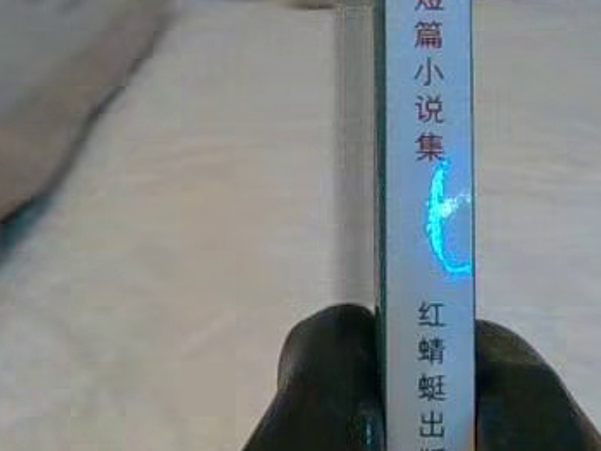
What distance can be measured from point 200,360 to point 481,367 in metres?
0.339

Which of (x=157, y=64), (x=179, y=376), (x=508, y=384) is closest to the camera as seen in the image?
(x=508, y=384)

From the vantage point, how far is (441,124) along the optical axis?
0.248 feet

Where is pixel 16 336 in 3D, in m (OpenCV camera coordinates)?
(-0.174, 0.069, 0.439)

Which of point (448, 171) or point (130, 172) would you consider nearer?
point (448, 171)

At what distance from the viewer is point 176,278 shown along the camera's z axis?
0.481m

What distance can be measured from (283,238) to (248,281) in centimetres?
6.0

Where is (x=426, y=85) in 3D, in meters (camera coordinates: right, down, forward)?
(0.014, -0.015, 0.076)

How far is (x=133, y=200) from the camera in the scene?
1.943 feet

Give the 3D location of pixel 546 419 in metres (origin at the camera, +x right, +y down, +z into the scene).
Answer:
(0.024, 0.019, 0.067)

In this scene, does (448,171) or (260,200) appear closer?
(448,171)

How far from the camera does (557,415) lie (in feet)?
0.221

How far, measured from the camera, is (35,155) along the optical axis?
0.609m

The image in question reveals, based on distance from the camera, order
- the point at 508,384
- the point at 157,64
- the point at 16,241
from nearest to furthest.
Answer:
the point at 508,384, the point at 16,241, the point at 157,64

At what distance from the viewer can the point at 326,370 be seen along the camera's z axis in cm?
7.5

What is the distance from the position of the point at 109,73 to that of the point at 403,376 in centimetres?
81.5

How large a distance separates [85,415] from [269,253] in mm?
178

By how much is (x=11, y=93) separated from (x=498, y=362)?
1.882 ft

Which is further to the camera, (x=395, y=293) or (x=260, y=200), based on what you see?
(x=260, y=200)

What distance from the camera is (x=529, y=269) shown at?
1.489ft

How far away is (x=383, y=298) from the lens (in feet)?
0.241

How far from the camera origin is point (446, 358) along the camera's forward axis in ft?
0.234
